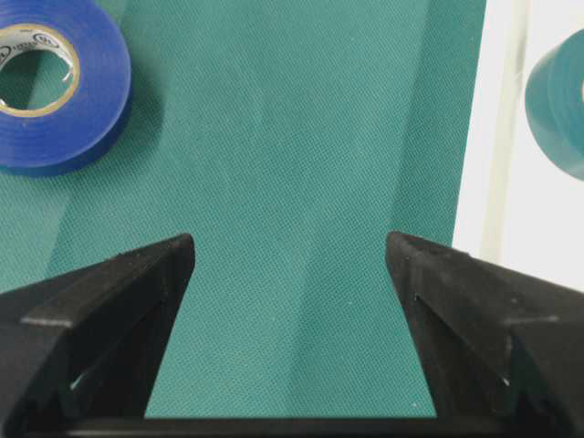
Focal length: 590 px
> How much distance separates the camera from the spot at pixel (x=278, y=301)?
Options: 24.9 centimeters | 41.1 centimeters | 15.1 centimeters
24.9 centimeters
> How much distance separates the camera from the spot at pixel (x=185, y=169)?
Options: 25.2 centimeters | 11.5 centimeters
25.2 centimeters
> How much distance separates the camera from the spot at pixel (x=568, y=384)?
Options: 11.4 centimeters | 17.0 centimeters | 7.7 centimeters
7.7 centimeters
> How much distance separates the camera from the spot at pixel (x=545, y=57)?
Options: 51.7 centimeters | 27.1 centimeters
27.1 centimeters
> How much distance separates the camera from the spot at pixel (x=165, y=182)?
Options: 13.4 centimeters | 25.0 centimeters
25.0 centimeters
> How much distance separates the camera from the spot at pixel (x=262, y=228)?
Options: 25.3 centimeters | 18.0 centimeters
25.3 centimeters
